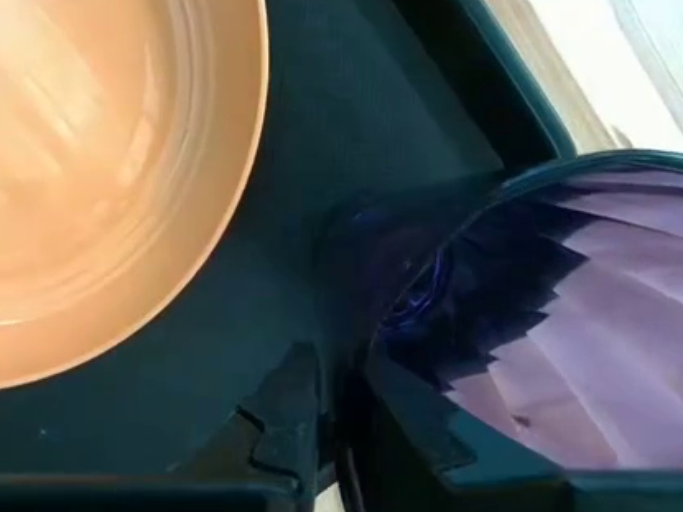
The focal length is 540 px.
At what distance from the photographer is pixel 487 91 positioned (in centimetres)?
23.4

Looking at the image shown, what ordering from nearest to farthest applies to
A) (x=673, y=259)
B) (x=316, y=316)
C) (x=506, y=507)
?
(x=506, y=507), (x=673, y=259), (x=316, y=316)

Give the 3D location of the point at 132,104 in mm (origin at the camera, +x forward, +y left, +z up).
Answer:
(211, 86, 62)

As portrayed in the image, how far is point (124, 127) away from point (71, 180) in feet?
0.102

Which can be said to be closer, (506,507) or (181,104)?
(506,507)

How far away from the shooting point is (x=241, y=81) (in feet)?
0.649

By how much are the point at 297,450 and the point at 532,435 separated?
11.8 cm

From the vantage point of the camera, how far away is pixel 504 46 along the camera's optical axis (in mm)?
223

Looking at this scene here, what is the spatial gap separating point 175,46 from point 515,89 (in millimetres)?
139

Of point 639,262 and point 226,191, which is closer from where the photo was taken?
point 639,262

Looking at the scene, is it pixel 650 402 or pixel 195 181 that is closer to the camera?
pixel 650 402

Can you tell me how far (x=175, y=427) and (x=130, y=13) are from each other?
181 millimetres

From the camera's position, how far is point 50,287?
0.696ft

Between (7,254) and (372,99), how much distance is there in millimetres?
169

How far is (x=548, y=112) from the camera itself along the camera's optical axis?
23.1 cm

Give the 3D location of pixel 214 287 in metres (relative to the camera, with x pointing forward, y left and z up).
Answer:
(0.236, 0.057, -0.014)

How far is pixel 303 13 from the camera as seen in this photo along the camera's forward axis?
0.224m

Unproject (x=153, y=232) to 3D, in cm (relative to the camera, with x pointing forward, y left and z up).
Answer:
(21.4, 7.8, 1.0)

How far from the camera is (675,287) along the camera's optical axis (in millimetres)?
125

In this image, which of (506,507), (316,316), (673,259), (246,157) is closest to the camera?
(506,507)

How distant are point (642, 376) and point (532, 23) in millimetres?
169

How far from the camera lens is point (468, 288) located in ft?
0.744

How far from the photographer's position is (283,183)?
0.768ft
